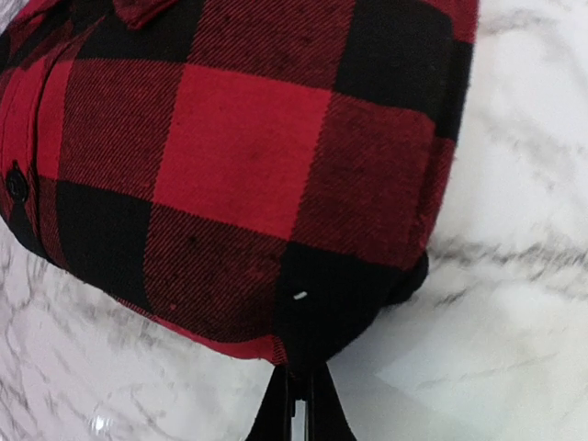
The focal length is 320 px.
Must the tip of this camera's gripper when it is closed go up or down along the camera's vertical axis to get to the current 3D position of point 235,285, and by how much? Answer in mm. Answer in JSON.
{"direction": "up", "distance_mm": 36}

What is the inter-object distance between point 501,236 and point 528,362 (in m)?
0.05

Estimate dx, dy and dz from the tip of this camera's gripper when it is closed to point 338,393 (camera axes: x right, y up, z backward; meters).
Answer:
(0.017, -0.009, -0.005)

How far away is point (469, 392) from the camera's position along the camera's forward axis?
0.09m

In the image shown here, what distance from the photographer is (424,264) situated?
0.09 metres

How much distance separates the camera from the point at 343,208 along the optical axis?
0.07 m

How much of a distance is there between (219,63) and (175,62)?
12 millimetres

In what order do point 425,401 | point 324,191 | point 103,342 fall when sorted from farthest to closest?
point 103,342 > point 425,401 > point 324,191

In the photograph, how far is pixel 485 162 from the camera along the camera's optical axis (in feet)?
0.31

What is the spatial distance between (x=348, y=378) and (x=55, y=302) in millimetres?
150

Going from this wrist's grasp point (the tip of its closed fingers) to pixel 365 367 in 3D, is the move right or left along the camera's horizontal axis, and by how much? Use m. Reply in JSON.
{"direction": "right", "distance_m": 0.025}

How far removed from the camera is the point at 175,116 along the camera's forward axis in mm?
72

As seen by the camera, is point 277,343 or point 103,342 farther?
point 103,342

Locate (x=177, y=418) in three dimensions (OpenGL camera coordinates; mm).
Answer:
(-47, -86, -112)

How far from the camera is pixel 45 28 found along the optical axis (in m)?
0.09

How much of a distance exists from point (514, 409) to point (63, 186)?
0.17m

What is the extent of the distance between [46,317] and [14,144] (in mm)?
108

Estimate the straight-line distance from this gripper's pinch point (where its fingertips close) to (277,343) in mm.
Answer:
25

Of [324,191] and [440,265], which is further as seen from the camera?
[440,265]

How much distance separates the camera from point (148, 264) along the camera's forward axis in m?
0.08

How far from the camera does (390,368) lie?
95mm

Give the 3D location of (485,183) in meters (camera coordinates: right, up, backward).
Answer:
(0.067, 0.012, -0.093)

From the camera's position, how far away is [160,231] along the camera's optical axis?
0.243ft

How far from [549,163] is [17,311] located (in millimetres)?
285

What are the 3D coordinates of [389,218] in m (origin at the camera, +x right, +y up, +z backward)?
(0.023, 0.000, -0.068)

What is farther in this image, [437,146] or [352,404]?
[352,404]

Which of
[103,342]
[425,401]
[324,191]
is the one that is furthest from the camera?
[103,342]
